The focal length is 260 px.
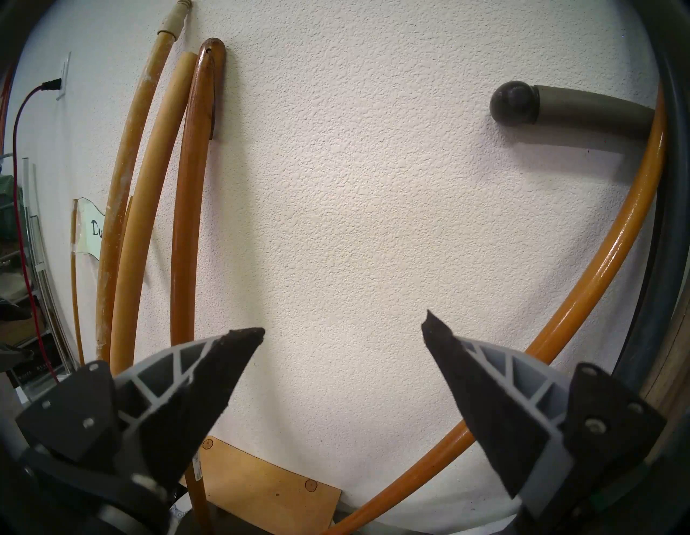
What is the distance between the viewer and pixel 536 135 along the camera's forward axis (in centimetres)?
22.7

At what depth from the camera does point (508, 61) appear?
213 mm

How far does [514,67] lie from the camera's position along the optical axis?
8.41 inches

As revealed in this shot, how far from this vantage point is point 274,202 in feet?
1.117

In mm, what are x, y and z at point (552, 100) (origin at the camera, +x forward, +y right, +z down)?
(177, 175, -135)

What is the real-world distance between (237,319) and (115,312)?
18.5cm

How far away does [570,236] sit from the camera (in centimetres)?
24.3

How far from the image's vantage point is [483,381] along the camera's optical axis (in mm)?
70

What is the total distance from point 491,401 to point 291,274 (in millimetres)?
319

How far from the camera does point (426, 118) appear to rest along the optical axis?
0.845ft

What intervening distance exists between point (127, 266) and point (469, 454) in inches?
21.90

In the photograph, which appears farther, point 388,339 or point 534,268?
point 388,339

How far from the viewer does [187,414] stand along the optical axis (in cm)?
6.8

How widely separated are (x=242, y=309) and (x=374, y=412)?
0.269m

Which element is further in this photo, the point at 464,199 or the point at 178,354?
the point at 464,199

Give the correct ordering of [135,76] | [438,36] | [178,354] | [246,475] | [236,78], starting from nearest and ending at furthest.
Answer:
[178,354] → [438,36] → [236,78] → [135,76] → [246,475]

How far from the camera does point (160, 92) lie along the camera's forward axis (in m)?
0.348

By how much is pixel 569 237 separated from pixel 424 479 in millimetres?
297

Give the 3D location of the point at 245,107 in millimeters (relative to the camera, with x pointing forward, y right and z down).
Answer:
(315, -123, -202)

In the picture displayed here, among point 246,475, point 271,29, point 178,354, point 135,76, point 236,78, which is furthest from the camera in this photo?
point 246,475

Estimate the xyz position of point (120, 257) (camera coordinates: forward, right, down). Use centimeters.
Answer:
(26.9, -25.5, -0.8)

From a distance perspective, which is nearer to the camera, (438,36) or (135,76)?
(438,36)

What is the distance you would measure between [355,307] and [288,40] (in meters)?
0.341
